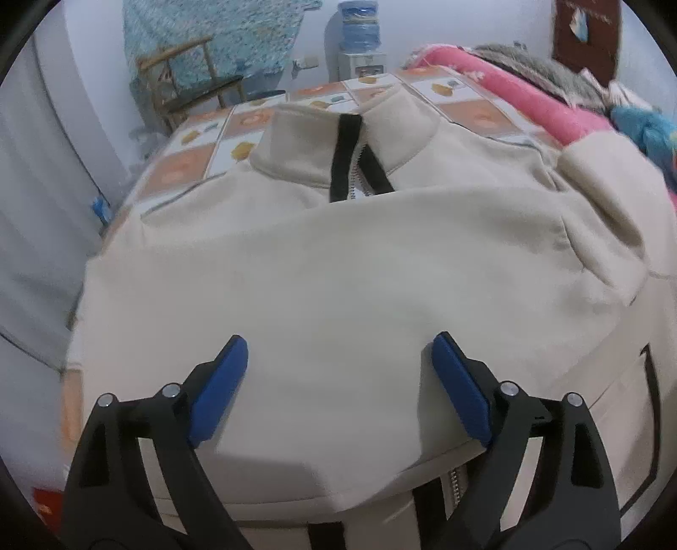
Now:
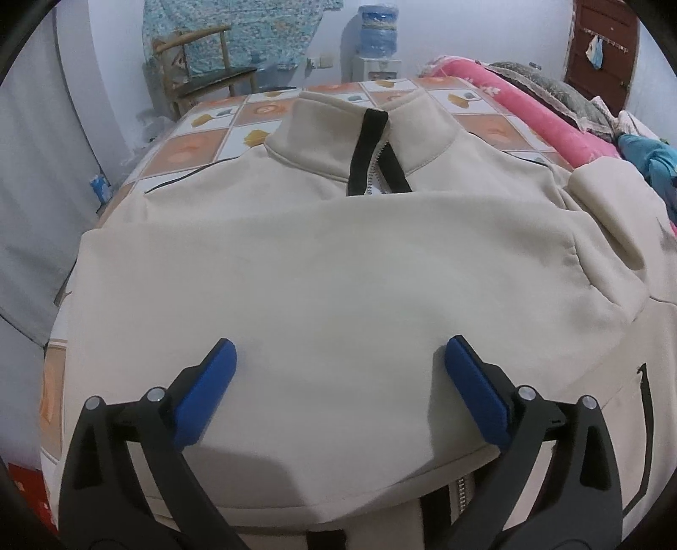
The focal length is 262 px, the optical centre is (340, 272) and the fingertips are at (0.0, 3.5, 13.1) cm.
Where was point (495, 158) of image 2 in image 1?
[480, 146]
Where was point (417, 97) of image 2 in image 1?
[393, 95]
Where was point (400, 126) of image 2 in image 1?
[377, 126]
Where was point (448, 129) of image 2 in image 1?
[428, 123]
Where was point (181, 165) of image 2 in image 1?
[174, 183]
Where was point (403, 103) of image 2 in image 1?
[379, 102]
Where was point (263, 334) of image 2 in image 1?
[261, 340]
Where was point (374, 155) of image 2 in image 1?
[353, 159]
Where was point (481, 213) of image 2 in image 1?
[466, 206]
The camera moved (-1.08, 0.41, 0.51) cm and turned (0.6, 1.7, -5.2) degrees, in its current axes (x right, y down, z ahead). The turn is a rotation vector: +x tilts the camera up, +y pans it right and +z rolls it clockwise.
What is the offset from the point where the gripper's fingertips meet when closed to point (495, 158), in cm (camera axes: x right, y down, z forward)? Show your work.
Same point in image 1: (480, 146)
Lens distortion: too large to triangulate
Depth by eye ≈ 20.4 cm
Right of the camera ≈ 15.2 cm
Down from the camera ≈ -11.0 cm
Offset = (right, down, depth) − fingertips = (15.2, -11.0, 20.4) − (0.0, 3.5, 13.1) = (15.2, -14.5, 7.3) cm
Between the fingers? no
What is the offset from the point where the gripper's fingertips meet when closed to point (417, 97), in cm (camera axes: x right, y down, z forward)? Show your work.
Same point in image 1: (393, 95)
Lens distortion: too large to triangulate
Depth by eye ≈ 17.8 cm
Right of the camera ≈ 6.6 cm
Down from the camera ≈ -14.7 cm
Offset = (right, down, depth) − fingertips = (6.6, -14.7, 17.8) − (0.0, 3.5, 13.1) = (6.6, -18.2, 4.7) cm
Between the fingers? no
